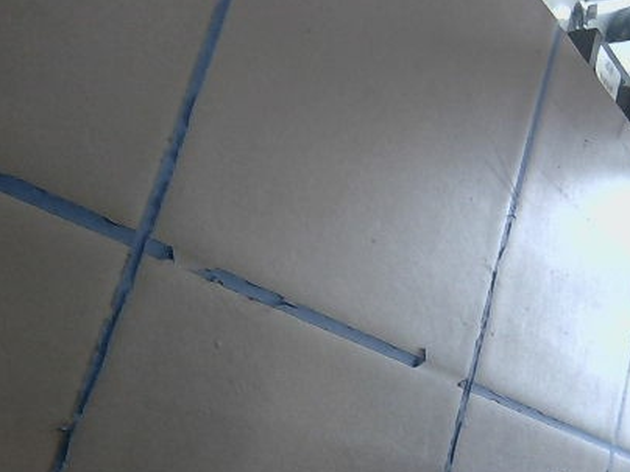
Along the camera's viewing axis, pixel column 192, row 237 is 44.4 cm out.
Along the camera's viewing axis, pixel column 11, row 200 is 36.1 cm out.
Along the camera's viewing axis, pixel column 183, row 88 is 43.5 cm out.
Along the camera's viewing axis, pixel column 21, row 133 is 36.3 cm out.
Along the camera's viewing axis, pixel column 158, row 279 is 42.7 cm out.
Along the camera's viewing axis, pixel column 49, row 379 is 37.8 cm out.
